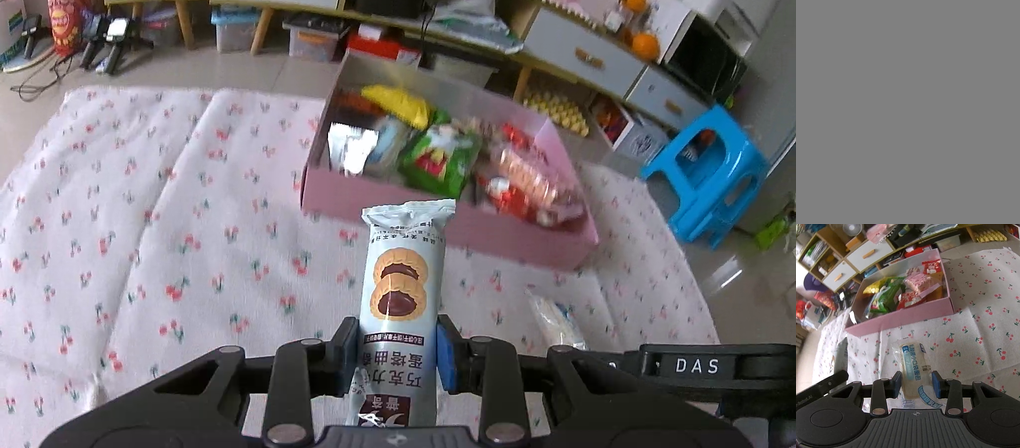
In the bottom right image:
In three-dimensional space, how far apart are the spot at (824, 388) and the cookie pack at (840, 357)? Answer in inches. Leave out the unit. 2.6
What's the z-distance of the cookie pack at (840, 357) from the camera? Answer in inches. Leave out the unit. 7.0
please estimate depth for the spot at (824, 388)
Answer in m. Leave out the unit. 0.119
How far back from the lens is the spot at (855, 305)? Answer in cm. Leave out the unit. 33.0
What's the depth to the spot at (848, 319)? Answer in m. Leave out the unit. 0.302
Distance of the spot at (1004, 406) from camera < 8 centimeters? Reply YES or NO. YES
